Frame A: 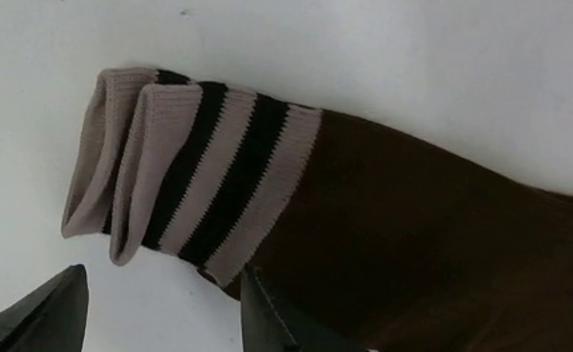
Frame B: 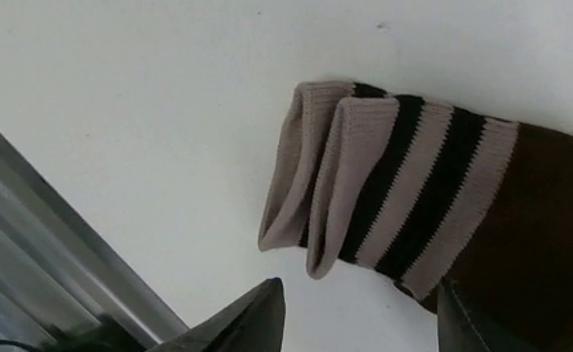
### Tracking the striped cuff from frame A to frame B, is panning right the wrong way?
No.

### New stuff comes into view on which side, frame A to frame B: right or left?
Left.

